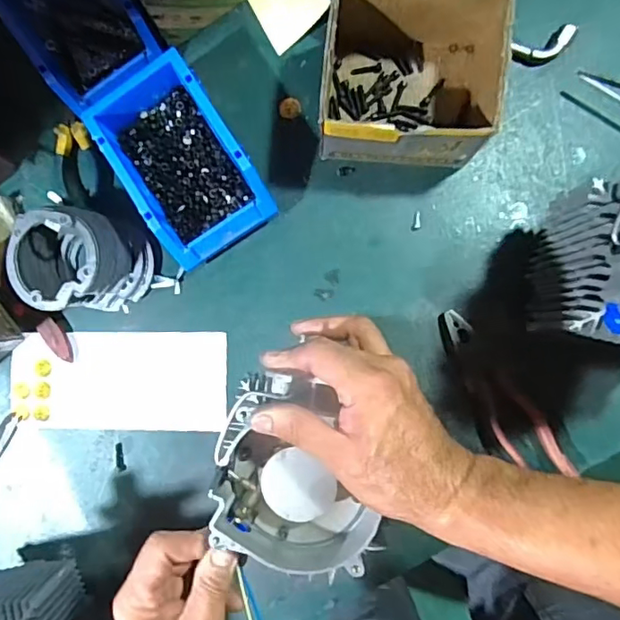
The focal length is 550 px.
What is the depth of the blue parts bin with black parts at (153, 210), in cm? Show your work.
Endpoints: (126, 82), (233, 244)
True size ≈ 19.6 cm
Size in pixels = √((233 − 126)² + (244 − 82)²) = 194 px
Distance = focal length × true size ÷ size in pixels = 550 × 19.6 ÷ 194 = 55.6 cm
